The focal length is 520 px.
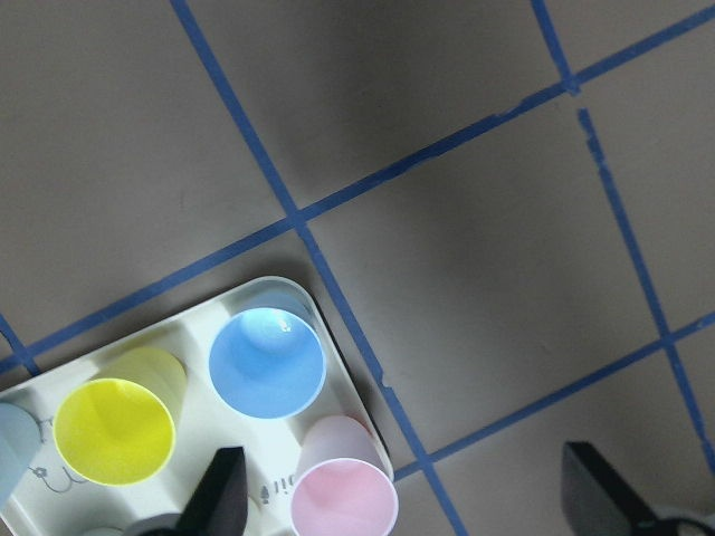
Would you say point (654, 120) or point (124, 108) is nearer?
point (124, 108)

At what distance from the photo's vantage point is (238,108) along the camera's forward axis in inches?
15.00

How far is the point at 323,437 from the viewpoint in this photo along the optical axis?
39.8 centimetres

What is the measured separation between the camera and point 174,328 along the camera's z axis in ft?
1.34

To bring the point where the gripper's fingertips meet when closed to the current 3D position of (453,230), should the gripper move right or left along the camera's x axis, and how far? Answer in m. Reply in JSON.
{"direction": "right", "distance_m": 0.062}

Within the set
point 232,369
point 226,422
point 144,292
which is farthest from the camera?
point 226,422

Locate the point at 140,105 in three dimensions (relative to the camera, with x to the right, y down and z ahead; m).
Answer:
(-0.159, -0.119, 0.373)

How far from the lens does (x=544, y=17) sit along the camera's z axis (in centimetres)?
39.0

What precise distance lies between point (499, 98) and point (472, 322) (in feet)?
0.59

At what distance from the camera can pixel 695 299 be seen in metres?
0.45

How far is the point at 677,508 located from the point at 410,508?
262 millimetres

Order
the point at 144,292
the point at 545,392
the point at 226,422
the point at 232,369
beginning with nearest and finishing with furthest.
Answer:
the point at 232,369
the point at 144,292
the point at 226,422
the point at 545,392

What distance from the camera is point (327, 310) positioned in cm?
42.1

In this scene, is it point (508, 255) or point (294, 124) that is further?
point (508, 255)

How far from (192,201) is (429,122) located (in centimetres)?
19.0

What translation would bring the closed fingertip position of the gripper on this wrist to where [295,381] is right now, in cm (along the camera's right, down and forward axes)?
(-5.9, 2.3, 21.5)

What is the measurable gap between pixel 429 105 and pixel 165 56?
195 millimetres

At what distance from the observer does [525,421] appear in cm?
46.1

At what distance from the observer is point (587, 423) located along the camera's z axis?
46.7cm

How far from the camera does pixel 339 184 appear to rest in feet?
1.31

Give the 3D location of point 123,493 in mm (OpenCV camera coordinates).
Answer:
(-198, 186, 431)

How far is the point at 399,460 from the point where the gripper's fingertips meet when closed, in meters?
0.32

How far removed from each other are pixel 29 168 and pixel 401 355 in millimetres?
317

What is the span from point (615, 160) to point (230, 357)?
338 mm

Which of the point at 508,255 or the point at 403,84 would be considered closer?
the point at 403,84

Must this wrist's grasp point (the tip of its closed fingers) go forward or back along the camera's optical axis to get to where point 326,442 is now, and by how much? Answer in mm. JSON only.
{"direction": "forward", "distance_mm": 228}

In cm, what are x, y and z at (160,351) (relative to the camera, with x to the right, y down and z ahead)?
(-15.6, 6.3, 40.3)
